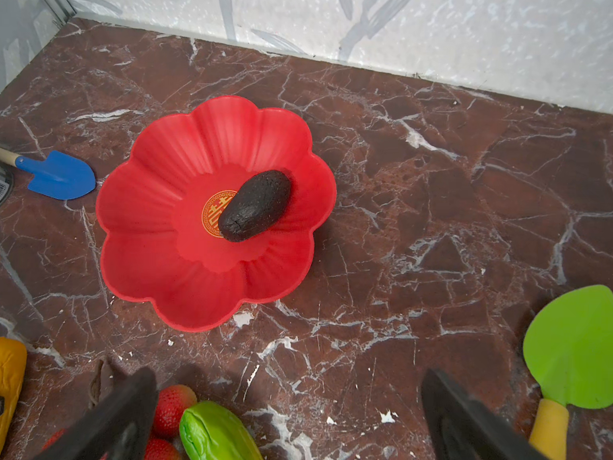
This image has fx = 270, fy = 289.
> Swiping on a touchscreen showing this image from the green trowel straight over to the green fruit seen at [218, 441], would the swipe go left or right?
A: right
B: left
B
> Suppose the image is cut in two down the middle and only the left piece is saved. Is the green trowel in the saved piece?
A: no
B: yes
A
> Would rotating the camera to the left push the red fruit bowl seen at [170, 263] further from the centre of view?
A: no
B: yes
A
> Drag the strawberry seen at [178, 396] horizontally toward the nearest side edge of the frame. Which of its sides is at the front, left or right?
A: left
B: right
A
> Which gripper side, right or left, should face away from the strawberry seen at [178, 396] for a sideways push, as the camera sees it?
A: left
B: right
B
